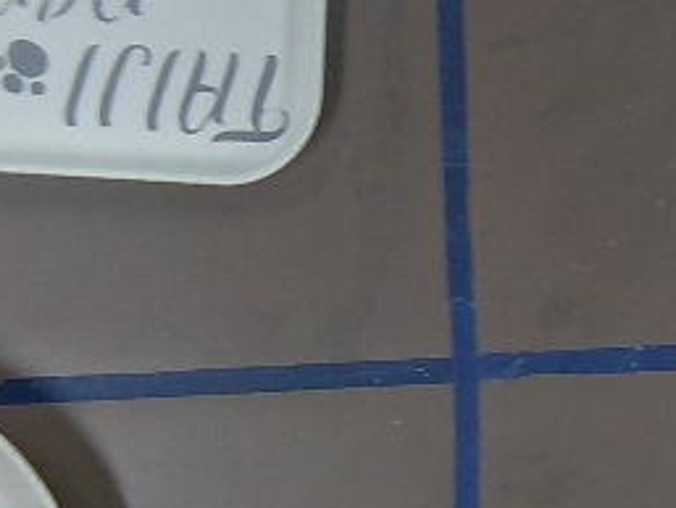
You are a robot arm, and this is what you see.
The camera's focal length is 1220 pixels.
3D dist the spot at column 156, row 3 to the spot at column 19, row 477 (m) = 0.18
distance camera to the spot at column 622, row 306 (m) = 0.45
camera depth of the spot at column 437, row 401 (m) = 0.46
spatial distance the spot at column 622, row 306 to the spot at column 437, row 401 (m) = 0.08
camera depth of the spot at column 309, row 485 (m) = 0.46
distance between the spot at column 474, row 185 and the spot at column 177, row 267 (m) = 0.11
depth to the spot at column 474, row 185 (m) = 0.45
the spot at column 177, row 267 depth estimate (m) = 0.46
